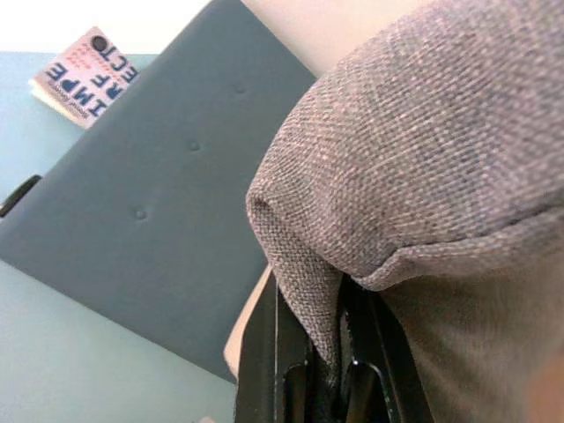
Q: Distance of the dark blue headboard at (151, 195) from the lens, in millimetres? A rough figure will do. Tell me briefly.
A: It's 784 mm away.
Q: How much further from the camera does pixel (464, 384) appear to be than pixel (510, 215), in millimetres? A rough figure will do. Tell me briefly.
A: Estimated 40 mm.
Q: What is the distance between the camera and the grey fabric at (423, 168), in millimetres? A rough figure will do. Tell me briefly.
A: I'd estimate 58 mm.
